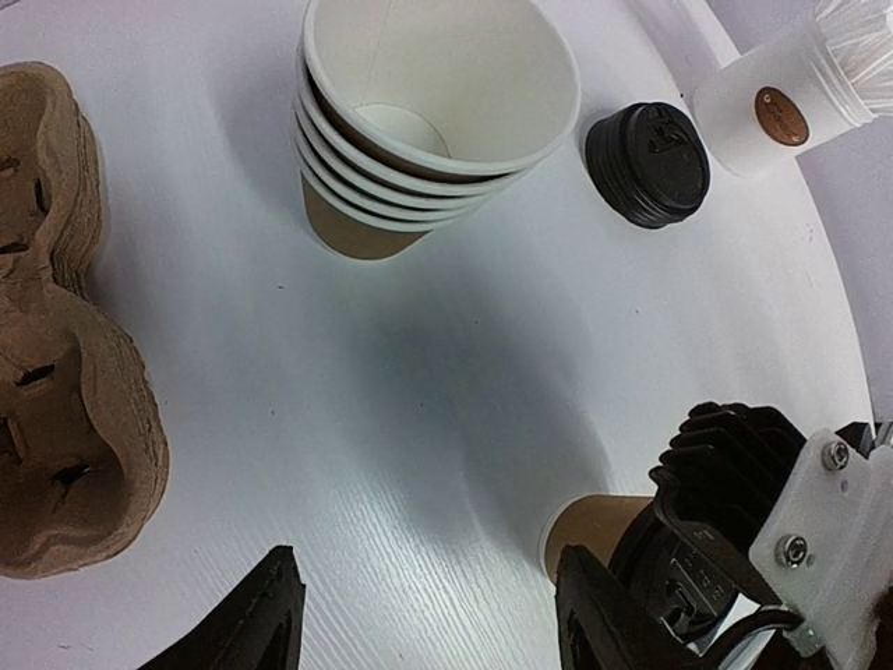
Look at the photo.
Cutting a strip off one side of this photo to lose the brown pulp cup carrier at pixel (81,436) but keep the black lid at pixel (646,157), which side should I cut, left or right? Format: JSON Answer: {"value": "left"}
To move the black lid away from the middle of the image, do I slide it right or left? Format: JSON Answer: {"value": "right"}
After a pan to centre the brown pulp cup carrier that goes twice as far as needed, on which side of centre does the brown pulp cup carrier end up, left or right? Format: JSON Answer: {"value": "right"}
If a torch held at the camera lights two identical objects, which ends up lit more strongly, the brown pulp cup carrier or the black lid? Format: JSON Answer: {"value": "the brown pulp cup carrier"}
